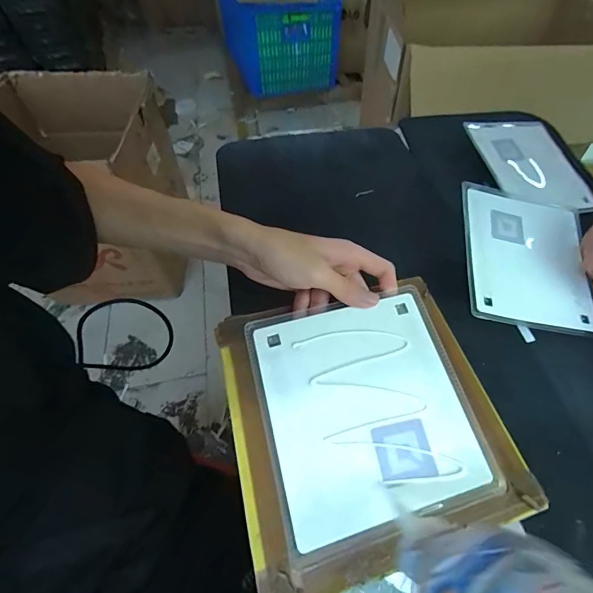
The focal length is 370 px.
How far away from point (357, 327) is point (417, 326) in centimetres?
5.3

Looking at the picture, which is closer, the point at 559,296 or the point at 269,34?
the point at 559,296

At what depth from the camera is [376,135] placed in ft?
1.984

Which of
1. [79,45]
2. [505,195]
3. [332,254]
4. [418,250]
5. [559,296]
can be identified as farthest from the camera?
[79,45]

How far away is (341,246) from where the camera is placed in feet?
1.034

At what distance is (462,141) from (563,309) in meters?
0.319

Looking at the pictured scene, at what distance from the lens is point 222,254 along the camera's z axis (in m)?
0.338

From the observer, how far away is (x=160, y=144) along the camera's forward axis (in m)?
1.155

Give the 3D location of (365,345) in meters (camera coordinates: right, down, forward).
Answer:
(0.058, 0.040, 0.306)

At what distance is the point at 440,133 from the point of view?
0.585 metres

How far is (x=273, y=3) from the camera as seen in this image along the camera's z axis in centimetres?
147.3

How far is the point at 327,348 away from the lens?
1.005ft

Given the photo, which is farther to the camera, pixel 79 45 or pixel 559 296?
pixel 79 45

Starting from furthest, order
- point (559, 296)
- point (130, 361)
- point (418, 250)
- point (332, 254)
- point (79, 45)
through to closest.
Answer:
point (79, 45) → point (130, 361) → point (418, 250) → point (559, 296) → point (332, 254)

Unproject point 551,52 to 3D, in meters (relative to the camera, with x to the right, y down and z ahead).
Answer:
(0.457, -0.438, 0.603)

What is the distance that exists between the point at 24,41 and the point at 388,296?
174.1cm

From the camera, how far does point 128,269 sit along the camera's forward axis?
1142 millimetres

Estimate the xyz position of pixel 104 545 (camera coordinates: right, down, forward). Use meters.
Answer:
(-0.181, 0.237, 0.390)

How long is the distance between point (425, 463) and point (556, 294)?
248 mm

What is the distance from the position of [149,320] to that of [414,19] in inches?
46.69

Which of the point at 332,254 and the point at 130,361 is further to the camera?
the point at 130,361

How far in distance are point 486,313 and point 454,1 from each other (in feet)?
3.127

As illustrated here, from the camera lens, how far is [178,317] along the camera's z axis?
1.240 metres
